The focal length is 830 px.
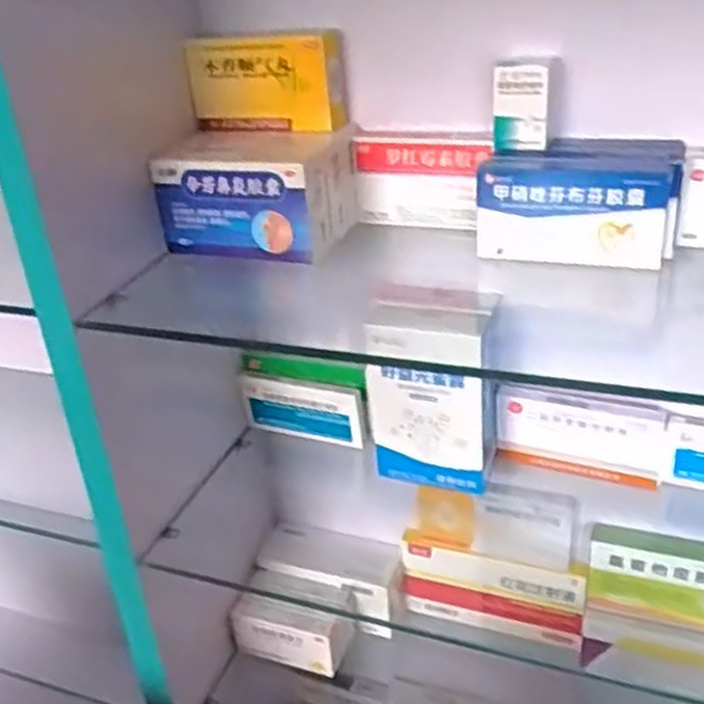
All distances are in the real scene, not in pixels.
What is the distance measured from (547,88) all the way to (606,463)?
1.086ft

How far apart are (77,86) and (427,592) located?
0.613 meters

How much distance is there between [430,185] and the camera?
0.678m

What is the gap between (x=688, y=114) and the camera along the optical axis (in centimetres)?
72.0

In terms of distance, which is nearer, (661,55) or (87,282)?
(87,282)

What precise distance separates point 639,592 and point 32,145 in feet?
2.156

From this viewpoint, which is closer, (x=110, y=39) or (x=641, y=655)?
(x=110, y=39)

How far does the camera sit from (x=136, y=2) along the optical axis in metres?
0.606

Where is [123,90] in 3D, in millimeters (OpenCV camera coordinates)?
(-170, -194, 609)

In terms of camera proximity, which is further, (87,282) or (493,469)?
(493,469)

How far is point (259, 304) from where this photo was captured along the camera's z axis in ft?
2.446

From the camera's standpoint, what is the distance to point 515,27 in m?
0.717

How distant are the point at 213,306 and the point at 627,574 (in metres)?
0.458

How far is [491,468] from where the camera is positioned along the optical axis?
801 mm

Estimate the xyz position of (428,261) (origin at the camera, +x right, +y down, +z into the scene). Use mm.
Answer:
(67, -80, 730)

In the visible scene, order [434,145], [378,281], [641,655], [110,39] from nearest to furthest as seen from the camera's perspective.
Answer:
1. [110,39]
2. [434,145]
3. [378,281]
4. [641,655]

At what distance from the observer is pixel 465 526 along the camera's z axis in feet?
2.735

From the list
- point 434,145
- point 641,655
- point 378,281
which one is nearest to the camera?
point 434,145

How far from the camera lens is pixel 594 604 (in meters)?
0.821

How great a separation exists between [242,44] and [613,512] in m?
0.533

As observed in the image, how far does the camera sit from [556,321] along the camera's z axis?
718 millimetres

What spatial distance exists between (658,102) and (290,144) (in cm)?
32.1

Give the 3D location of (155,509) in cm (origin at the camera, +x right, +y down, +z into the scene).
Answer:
(-16.9, 13.5, 71.0)
